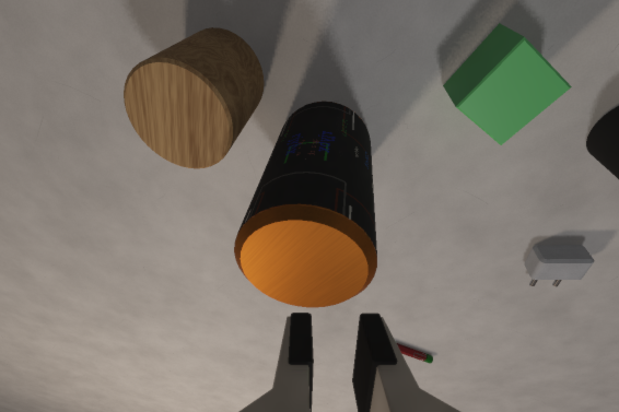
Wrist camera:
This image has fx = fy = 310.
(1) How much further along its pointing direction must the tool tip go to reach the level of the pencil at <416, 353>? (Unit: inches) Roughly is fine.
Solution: Around 9 inches.
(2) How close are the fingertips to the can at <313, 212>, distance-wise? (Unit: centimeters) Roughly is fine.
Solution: Around 5 centimeters.
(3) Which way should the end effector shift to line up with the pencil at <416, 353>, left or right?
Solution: Right.
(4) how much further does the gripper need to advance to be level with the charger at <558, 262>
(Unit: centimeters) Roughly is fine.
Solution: Around 15 centimeters.
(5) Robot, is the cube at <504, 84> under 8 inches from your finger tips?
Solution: Yes.
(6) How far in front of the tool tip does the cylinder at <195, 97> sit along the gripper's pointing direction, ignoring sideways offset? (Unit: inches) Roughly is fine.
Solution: Around 4 inches.
